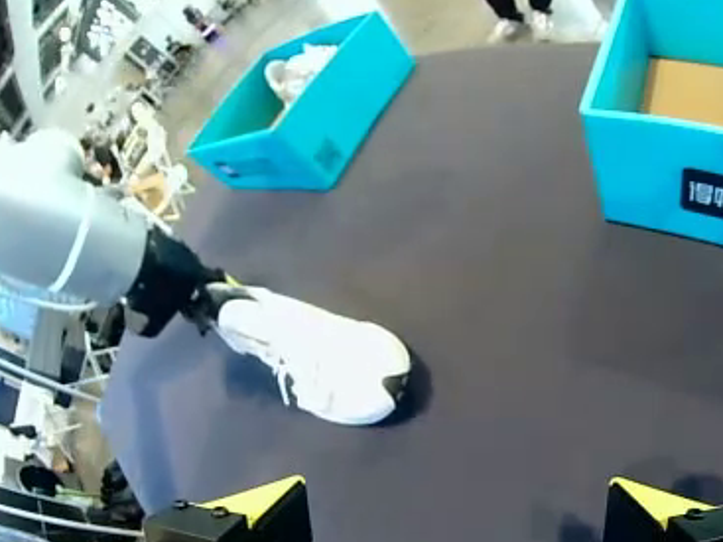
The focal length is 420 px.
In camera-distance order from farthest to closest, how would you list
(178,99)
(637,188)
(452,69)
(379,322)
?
1. (178,99)
2. (452,69)
3. (379,322)
4. (637,188)

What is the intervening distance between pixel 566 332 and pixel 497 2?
2260 mm

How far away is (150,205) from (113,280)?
7.963 ft

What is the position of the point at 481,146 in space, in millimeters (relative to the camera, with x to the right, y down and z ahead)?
(145, -162, 498)

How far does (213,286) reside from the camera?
1.494 ft

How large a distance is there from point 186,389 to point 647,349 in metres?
0.674

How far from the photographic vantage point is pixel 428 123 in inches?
23.09

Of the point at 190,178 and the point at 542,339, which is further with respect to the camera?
the point at 190,178

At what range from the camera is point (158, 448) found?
647 mm

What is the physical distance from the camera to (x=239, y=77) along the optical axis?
440.2 centimetres

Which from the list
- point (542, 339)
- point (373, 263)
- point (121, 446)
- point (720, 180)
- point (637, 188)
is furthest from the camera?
point (121, 446)

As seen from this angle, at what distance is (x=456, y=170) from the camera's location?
0.503 metres

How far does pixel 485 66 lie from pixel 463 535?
2.100ft

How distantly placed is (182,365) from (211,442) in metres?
0.192

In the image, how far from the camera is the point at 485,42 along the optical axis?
2.057 meters

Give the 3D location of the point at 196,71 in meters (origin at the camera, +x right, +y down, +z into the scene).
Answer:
(-3.104, -3.563, 6.401)

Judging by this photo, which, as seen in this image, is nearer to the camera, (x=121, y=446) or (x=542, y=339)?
(x=542, y=339)

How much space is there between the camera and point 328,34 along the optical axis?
28.04 inches

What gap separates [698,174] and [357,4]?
4311 mm

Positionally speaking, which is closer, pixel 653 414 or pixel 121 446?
pixel 653 414

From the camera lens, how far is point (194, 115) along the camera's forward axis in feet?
16.150

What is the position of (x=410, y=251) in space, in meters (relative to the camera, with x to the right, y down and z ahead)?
(0.057, -0.023, 0.482)

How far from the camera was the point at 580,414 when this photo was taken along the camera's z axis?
0.940 feet
